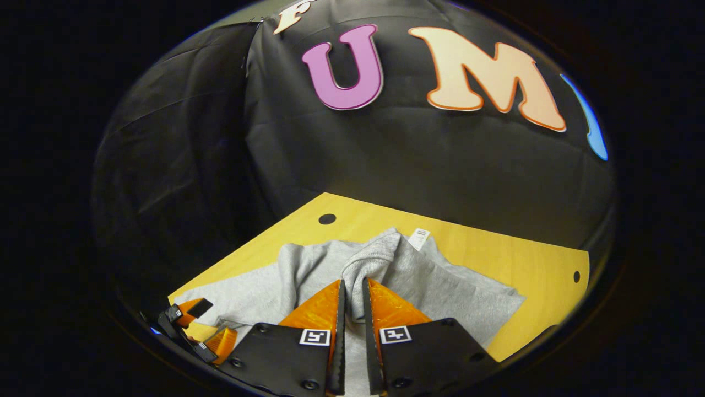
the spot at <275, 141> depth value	64.7 cm
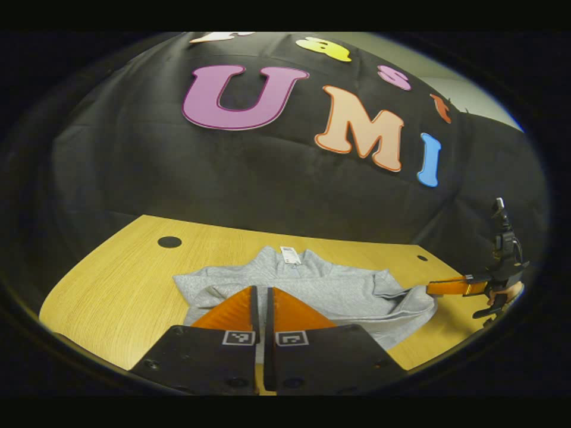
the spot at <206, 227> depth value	46.6 cm
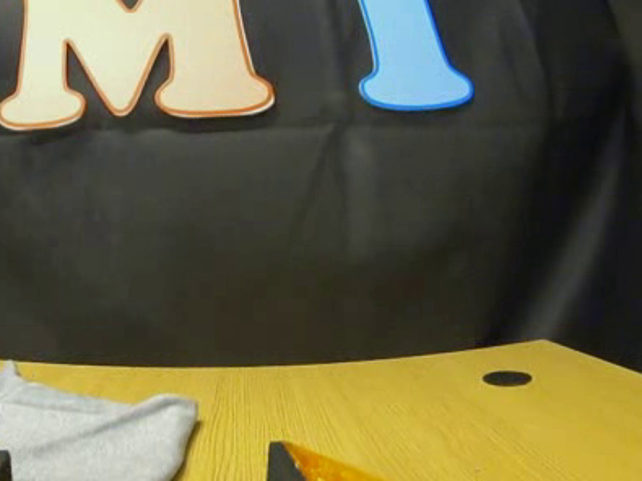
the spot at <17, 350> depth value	61.9 cm
